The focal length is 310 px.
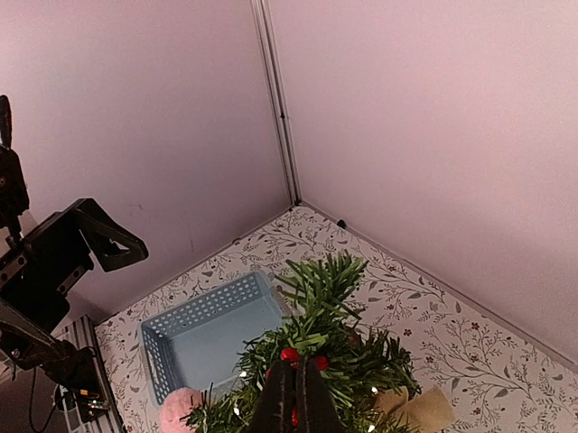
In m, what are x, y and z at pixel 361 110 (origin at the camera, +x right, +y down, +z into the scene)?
(0.149, -0.218, 0.607)

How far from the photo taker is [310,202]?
0.951 meters

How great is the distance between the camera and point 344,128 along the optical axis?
2.220ft

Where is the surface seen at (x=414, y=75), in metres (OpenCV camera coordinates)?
(0.215, -0.241, 0.465)

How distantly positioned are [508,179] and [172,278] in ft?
2.781

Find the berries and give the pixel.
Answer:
(321,363)

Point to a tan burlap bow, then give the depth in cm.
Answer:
[417,409], 19.6 cm

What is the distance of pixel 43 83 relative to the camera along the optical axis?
0.442 m

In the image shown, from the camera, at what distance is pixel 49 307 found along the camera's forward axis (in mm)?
186

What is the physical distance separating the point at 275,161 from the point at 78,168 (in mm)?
544

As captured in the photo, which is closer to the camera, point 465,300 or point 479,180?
point 479,180

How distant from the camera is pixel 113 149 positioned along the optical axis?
1.966 ft

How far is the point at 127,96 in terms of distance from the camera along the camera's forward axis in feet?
1.879

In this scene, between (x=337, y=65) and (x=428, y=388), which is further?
(x=337, y=65)

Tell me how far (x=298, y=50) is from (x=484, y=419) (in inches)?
33.49

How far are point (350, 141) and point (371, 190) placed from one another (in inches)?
4.96

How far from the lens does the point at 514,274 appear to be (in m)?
0.466

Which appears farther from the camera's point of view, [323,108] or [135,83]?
[323,108]

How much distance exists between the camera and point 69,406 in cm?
47.0
